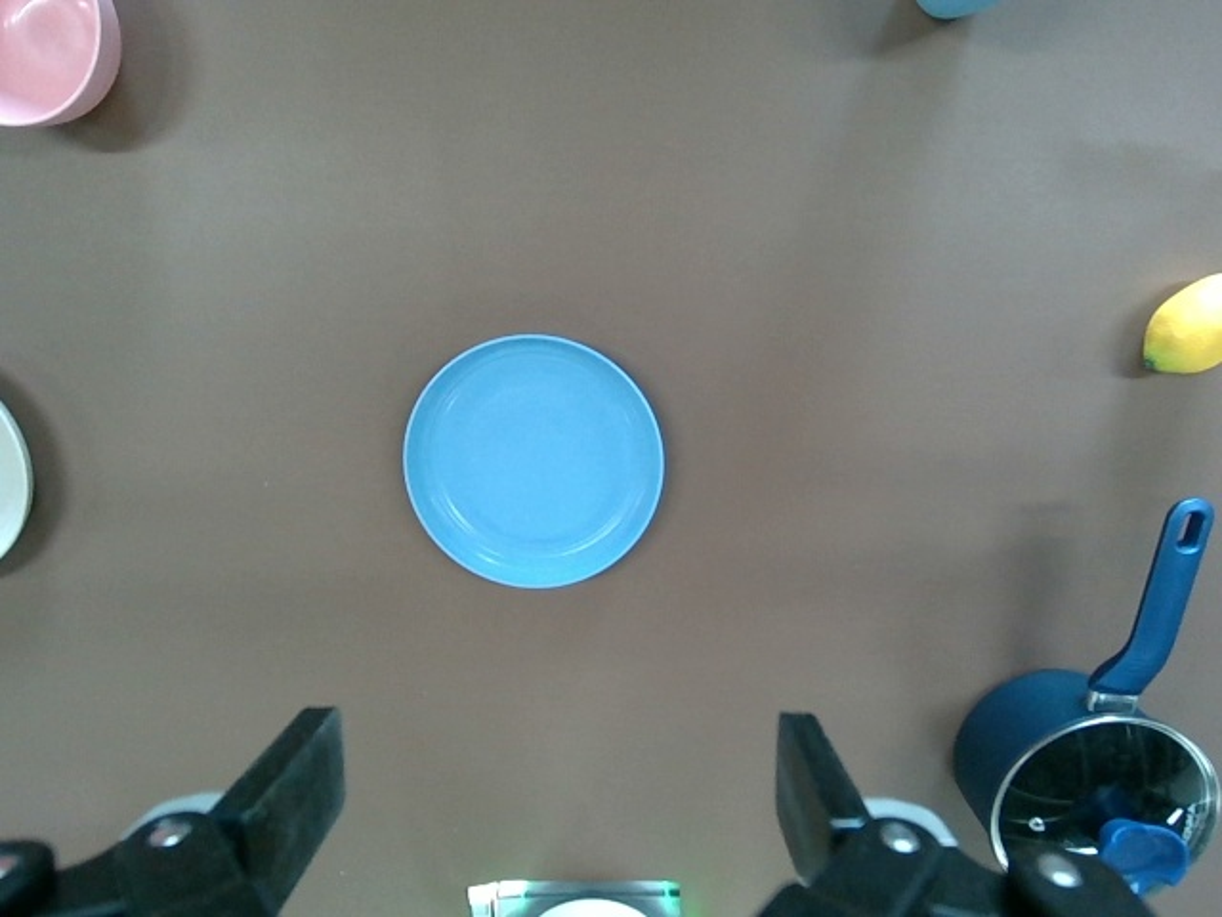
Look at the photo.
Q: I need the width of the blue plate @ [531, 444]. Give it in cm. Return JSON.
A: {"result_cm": 20.1}
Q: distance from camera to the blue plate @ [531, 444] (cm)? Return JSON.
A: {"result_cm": 58.0}
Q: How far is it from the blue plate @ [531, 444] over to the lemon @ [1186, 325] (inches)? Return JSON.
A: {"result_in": 19.1}
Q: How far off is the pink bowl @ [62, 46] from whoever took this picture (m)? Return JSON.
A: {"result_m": 0.524}
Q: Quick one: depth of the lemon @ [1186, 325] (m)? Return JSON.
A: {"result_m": 0.523}
